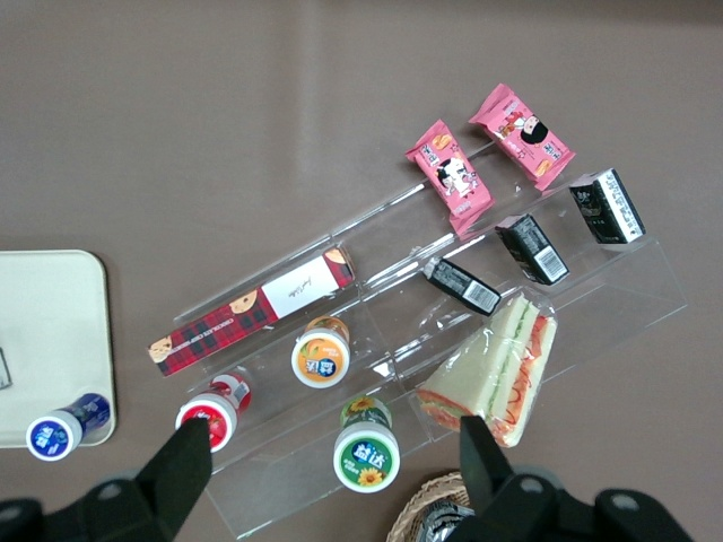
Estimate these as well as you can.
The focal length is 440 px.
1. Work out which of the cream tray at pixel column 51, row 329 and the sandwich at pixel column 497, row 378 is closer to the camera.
the sandwich
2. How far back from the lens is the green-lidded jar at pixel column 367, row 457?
36cm
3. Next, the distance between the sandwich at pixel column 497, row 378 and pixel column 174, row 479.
29cm
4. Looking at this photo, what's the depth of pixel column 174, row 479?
11cm
